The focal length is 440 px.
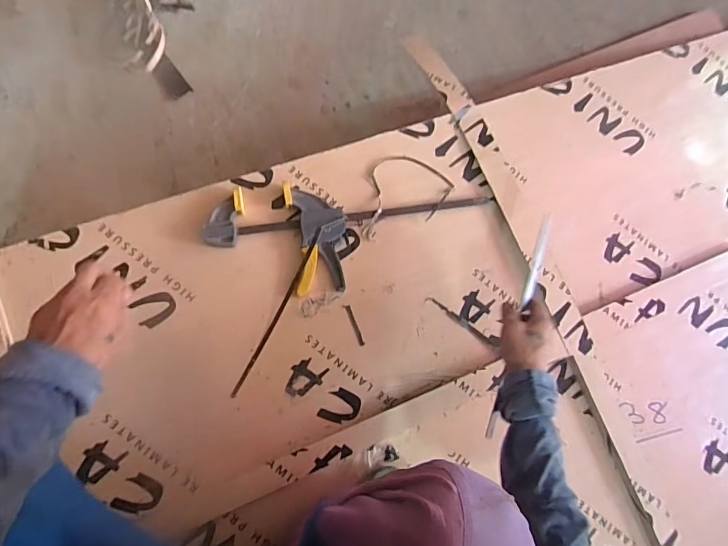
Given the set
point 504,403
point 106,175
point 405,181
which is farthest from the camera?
point 106,175

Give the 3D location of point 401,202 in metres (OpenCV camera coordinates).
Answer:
(0.064, -0.117, 0.741)

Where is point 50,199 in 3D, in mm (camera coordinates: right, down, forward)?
(-635, -147, 933)

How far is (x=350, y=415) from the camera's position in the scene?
654mm

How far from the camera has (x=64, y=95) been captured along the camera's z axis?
97.6cm

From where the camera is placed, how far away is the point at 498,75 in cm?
100.0

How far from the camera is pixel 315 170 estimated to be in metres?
0.741

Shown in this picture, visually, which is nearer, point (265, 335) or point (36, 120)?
point (265, 335)

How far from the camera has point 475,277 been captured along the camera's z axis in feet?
2.389

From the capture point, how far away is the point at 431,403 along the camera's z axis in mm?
671

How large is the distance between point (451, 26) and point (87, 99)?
796 mm

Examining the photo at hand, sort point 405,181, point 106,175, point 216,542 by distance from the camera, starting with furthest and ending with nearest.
point 106,175, point 405,181, point 216,542

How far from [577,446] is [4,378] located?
73.2 cm

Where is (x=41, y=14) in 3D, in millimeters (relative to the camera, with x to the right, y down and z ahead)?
(-689, -551, 1004)

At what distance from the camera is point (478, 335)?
699 millimetres

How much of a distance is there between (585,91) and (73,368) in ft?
3.028

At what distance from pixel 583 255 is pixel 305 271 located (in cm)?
47.3

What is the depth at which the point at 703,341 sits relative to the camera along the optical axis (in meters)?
0.727

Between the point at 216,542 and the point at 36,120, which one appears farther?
the point at 36,120

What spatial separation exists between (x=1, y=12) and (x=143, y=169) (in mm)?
466

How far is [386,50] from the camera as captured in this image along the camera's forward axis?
3.209 ft

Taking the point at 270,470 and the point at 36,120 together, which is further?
the point at 36,120

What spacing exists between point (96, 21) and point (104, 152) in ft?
0.988
